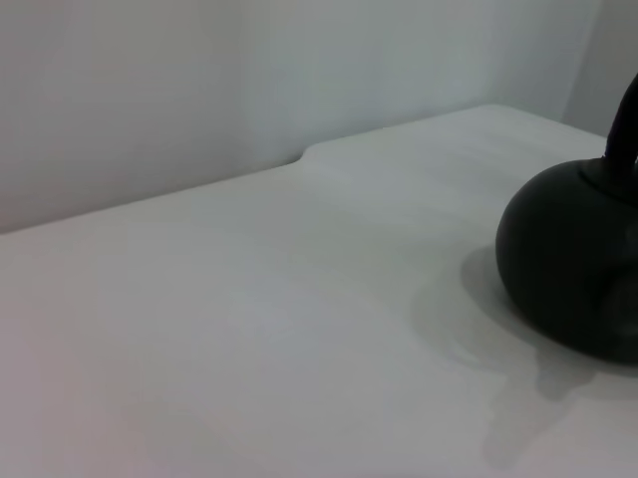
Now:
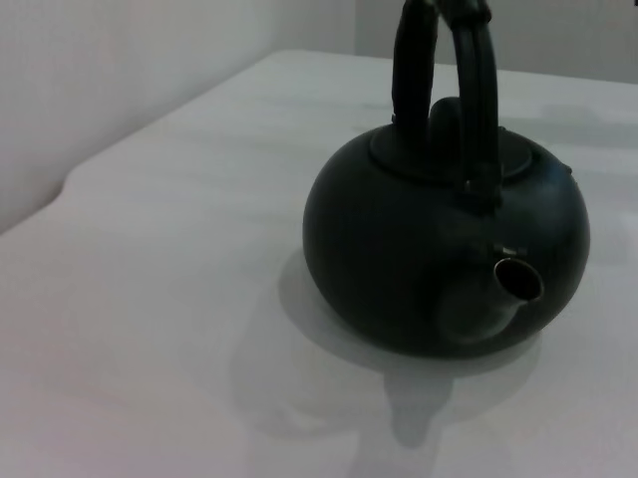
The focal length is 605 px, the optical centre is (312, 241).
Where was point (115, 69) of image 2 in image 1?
[366, 78]
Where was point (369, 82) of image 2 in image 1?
[574, 146]
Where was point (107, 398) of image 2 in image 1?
[321, 295]
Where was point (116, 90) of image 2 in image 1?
[361, 95]
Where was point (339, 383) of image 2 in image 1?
[499, 344]
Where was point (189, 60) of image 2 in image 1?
[421, 88]
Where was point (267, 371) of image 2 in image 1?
[442, 318]
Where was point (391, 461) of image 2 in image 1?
[531, 404]
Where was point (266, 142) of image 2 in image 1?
[469, 168]
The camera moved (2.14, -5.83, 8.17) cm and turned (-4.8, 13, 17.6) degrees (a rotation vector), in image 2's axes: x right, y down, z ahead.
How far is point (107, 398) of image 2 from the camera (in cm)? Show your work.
Same point in image 1: (321, 295)
Lens distortion: small
Without the rotation = (321, 295) rotated by (4.8, -13, -17.6) degrees = (193, 261)
Shift in y = 261 − 398 = -137 px
Pixels from centre = 261 − 241 = 20 px
Depth = (focal length × move down − pixels from centre × move ahead) ÷ shift = (605 × (-5.83) − 20 × 8.17) ÷ (-137) = (-3527.15 − 163.4) ÷ (-137) = -3690.55 ÷ (-137) = 26.9 cm
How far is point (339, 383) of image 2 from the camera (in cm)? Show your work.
Same point in image 1: (499, 344)
Lens distortion: small
Without the rotation = (499, 344) rotated by (4.8, -13, -17.6) degrees = (371, 252)
Shift in y = 252 − 383 = -131 px
Pixels from centre = 252 − 241 = 11 px
Depth = (focal length × move down − pixels from centre × move ahead) ÷ shift = (605 × (-5.83) − 11 × 8.17) ÷ (-131) = (-3527.15 − 89.87) ÷ (-131) = -3617.02 ÷ (-131) = 27.6 cm
